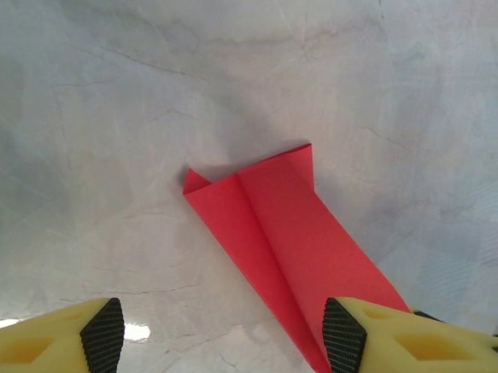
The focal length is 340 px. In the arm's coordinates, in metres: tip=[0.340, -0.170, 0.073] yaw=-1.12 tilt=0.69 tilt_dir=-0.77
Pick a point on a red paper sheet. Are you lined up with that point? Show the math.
Red paper sheet: pixel (263, 212)
Where the gripper would land if lowered vertically: (138, 250)
Gap right in the image ≈ 0.059 m
Gap up in the image ≈ 0.007 m
Image right, in the arm's axes = (cos(yaw), sin(yaw)) = (cos(-1.12), sin(-1.12)) = (0.436, -0.900)
Image up, in the arm's axes = (-sin(yaw), cos(yaw)) = (0.900, 0.436)
Move = gap right × image right + gap up × image up = 0.059 × (0.436, -0.900) + 0.007 × (0.900, 0.436) = (0.032, -0.050) m
Goal = tip + move = (0.340, -0.170) + (0.032, -0.050) = (0.372, -0.220) m
Length of the move = √(0.032² + (-0.050)²) = 0.059 m
Lined up (within 0.02 m)? 0.059 ≥ 0.02, so no
